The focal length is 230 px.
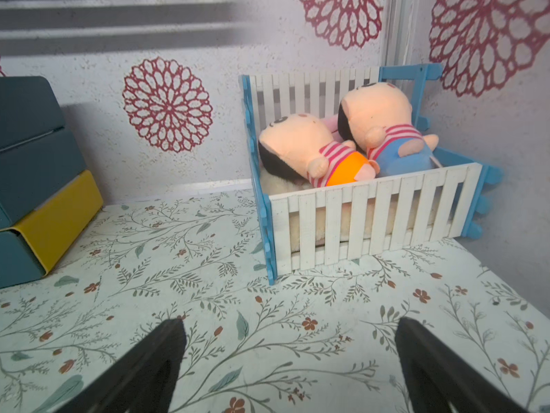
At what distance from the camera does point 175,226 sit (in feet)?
1.367

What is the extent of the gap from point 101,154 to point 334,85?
1.674 ft

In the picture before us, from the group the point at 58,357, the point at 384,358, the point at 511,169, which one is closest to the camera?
the point at 384,358

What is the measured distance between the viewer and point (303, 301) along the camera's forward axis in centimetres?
25.8

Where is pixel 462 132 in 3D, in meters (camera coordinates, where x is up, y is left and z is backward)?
(0.103, -0.282, -0.324)

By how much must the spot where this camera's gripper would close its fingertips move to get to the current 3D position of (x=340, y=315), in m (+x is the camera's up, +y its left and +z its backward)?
(-0.058, -0.063, -0.144)

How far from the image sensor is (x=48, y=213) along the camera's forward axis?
0.346m

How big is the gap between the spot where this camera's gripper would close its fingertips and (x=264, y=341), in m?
0.152

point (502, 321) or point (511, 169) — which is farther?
point (511, 169)

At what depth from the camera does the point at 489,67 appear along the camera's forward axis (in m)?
0.276

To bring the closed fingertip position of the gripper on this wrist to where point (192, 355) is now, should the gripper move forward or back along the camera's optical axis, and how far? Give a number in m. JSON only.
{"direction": "forward", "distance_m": 0.130}

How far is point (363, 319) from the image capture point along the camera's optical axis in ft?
0.764

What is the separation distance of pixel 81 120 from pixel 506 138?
0.711 meters

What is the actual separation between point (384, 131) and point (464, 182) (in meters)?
0.117

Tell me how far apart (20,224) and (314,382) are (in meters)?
0.382

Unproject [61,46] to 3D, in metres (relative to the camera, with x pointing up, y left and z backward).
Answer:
(0.265, 0.379, -0.432)

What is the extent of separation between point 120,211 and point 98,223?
4.1cm

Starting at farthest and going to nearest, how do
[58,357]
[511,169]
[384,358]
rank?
[511,169] > [58,357] > [384,358]

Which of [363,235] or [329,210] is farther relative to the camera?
[363,235]

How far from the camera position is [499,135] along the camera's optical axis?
27.3cm

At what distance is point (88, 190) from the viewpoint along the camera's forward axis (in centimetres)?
44.4

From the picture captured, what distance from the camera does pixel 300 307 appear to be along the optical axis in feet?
0.831

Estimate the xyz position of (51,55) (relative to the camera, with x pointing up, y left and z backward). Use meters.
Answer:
(0.252, 0.399, -0.436)

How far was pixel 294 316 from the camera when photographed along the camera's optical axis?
0.245m

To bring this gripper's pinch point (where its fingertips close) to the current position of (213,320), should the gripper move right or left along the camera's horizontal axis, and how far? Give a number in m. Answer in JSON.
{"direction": "left", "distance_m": 0.071}

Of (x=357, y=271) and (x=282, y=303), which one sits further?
(x=357, y=271)

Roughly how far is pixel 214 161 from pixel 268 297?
14.20 inches
